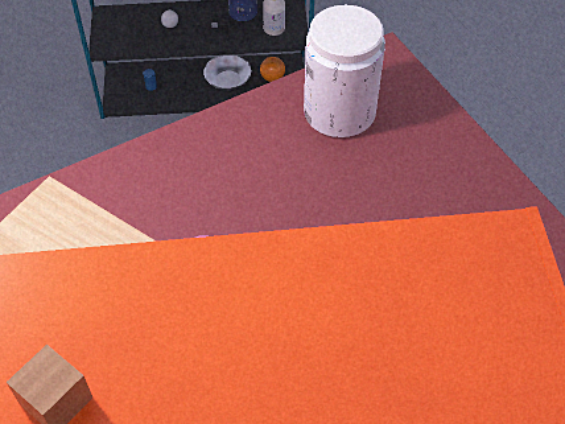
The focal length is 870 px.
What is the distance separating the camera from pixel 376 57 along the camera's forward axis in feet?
3.121

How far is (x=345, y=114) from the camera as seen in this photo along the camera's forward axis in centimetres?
99.9

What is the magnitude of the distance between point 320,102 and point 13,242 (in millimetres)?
378

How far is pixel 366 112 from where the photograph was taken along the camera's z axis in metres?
1.011

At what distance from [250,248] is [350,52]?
1.736 feet

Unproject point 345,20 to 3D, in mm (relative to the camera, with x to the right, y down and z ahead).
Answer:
(69, -210, 959)

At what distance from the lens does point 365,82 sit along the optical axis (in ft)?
3.166

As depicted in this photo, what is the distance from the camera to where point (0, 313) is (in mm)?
421

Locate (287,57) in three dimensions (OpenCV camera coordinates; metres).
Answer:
(0.012, -0.422, 2.379)

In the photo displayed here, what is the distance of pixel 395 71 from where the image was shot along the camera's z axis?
1.102 metres

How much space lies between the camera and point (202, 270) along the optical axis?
1.433 ft

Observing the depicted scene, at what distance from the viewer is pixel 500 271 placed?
437 millimetres
